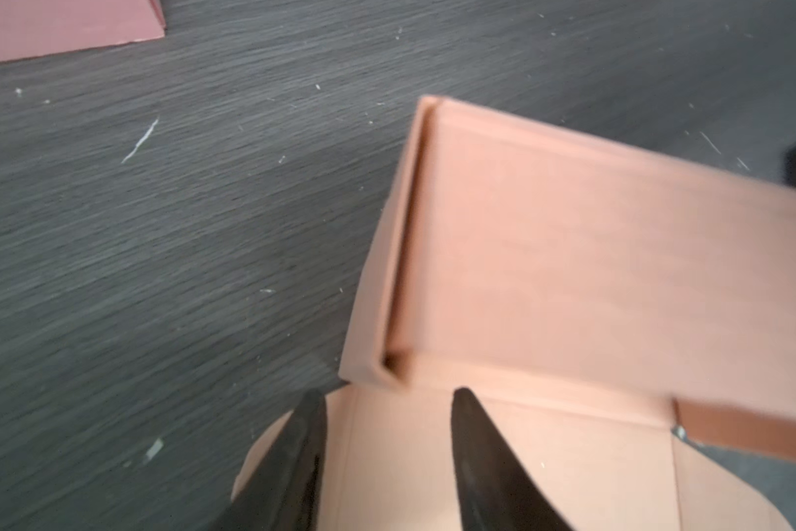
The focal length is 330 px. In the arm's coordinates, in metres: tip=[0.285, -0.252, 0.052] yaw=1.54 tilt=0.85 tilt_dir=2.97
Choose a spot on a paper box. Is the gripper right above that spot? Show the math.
Paper box: at (651, 244)
Going straight down, the gripper lands at: (367, 398)
Offset right in the image ≈ 0.034 m
Offset up in the image ≈ 0.029 m
Image right, in the arm's axes = (cos(yaw), sin(yaw)) = (cos(1.54), sin(1.54)) = (0.031, 1.000)
Image up, in the arm's axes = (-sin(yaw), cos(yaw)) = (-1.000, 0.031)
Move = offset right * image right + offset up * image up = 0.034 * (0.031, 1.000) + 0.029 * (-1.000, 0.031) = (-0.028, 0.035) m
Target = tip + move = (0.285, -0.252) + (-0.028, 0.035) = (0.257, -0.217) m
Distance to move = sqrt((-0.028)^2 + 0.035^2) = 0.045 m
Lined up (within 0.02 m)? 0.045 >= 0.02, so no
